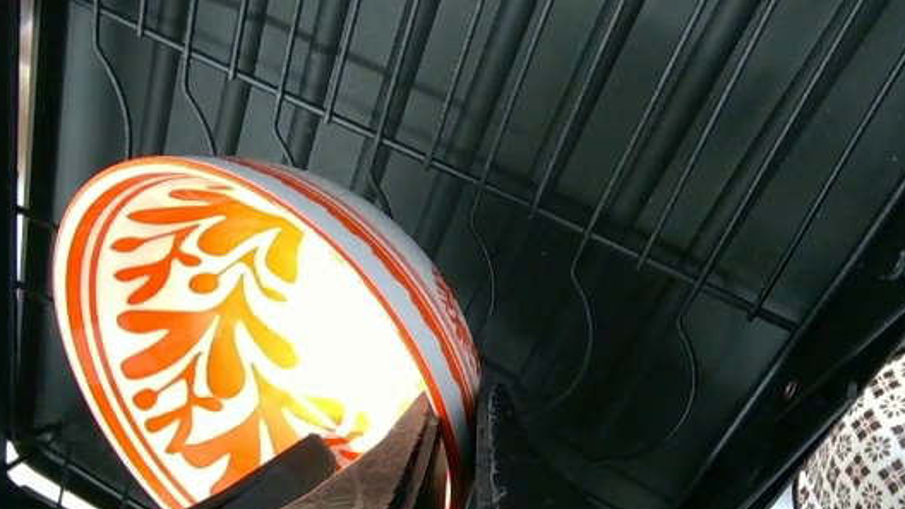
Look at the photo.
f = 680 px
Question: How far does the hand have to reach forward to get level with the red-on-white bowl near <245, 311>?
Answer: Approximately 39 millimeters.

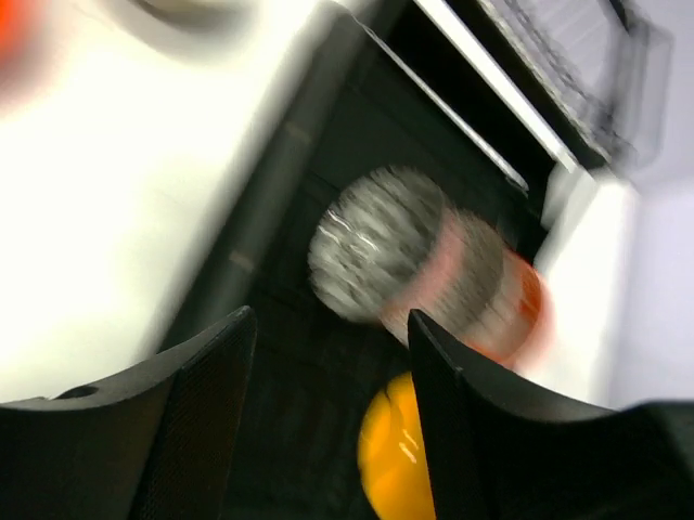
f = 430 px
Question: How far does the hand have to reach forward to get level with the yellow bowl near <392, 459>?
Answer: Approximately 10 millimeters.

